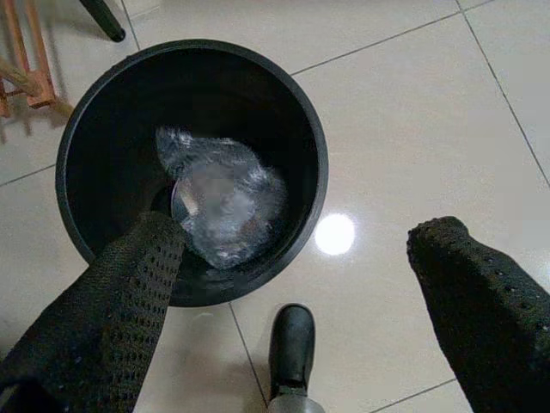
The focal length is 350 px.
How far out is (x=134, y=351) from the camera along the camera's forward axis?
0.072 meters

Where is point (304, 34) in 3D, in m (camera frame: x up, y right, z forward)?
(0.293, 0.051, 0.608)

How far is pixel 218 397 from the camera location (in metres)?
0.518

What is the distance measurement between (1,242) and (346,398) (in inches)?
23.38

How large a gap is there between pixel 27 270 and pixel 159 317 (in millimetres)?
595

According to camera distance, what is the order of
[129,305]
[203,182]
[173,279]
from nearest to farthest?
[129,305] < [173,279] < [203,182]

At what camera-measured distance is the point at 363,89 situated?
596 millimetres

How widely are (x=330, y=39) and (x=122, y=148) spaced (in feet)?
1.361

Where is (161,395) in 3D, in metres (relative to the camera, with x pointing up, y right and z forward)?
(-0.289, -0.172, 0.520)

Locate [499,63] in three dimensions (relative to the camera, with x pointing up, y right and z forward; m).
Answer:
(0.240, 0.386, 0.597)

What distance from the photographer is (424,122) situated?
1.927 ft

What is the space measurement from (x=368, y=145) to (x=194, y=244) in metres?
0.323

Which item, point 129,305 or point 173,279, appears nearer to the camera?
point 129,305

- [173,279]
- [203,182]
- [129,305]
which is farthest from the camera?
[203,182]

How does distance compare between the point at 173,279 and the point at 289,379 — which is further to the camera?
the point at 289,379

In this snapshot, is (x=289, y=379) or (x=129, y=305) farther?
(x=289, y=379)

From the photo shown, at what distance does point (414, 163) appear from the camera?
57.7 centimetres

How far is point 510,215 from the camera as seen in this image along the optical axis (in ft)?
1.834

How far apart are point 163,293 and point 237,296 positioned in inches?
8.86

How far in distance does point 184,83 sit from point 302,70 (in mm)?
293

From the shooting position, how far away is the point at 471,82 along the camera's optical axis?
595mm

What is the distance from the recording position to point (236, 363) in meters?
0.526

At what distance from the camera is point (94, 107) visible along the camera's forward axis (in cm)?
32.1
